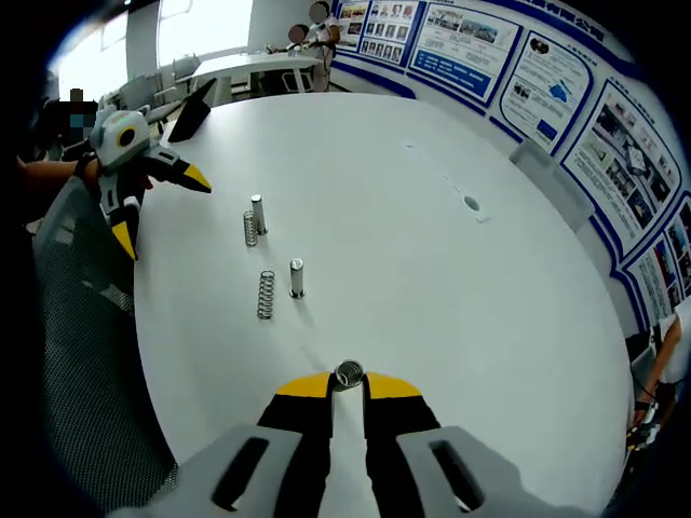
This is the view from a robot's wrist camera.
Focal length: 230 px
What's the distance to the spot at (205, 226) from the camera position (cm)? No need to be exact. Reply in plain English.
The distance from the camera to the spot at (205, 226) is 27 cm.
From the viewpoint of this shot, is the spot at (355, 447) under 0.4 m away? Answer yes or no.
Yes.
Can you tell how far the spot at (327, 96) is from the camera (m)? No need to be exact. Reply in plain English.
In camera coordinates, the spot at (327, 96) has a depth of 0.64 m.
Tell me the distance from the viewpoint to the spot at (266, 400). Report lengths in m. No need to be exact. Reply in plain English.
In this image, the depth of the spot at (266, 400) is roughly 0.18 m.
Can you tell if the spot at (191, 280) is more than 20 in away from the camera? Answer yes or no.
No.
